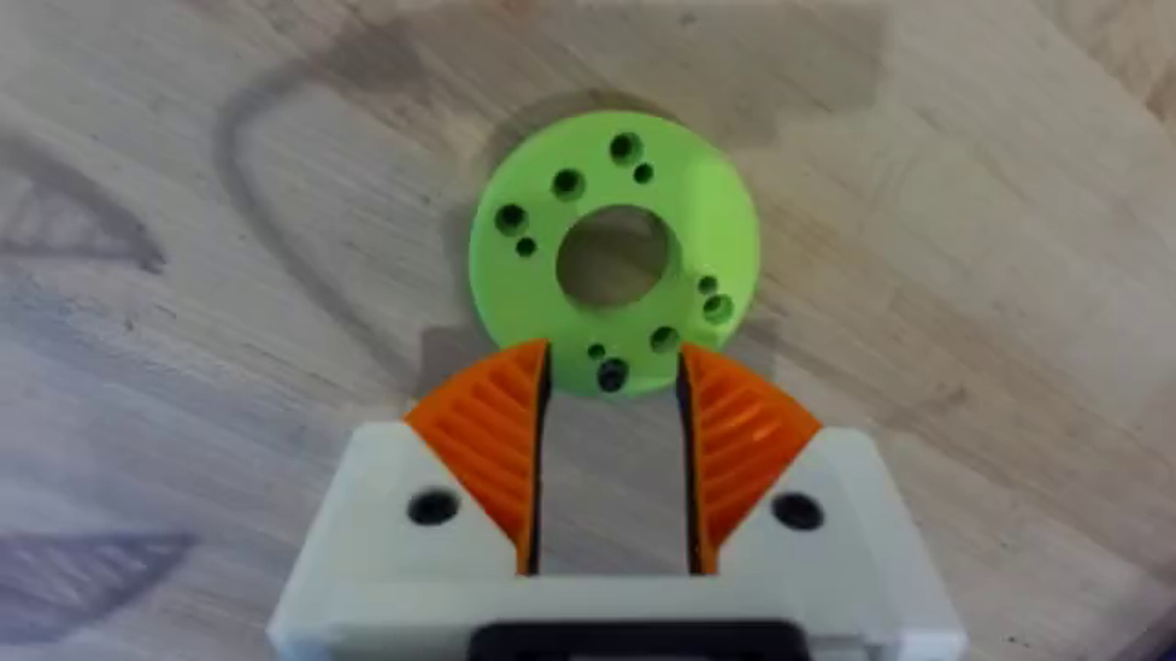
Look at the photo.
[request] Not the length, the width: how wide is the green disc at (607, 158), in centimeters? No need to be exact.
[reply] 9cm
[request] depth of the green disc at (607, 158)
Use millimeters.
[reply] 189mm
